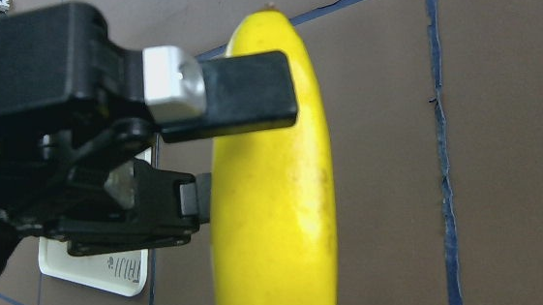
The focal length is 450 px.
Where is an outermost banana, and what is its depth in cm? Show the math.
Location: (273, 188)
Edges: (212, 182), (332, 182)
Span in the image = 332 - 212 = 120 px
True span ≈ 4.2 cm
Depth = focal length × true span / span in the image = 450 × 4.2 / 120 = 15.8 cm
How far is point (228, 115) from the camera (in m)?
0.131
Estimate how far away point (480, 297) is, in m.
0.314
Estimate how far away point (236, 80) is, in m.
0.135
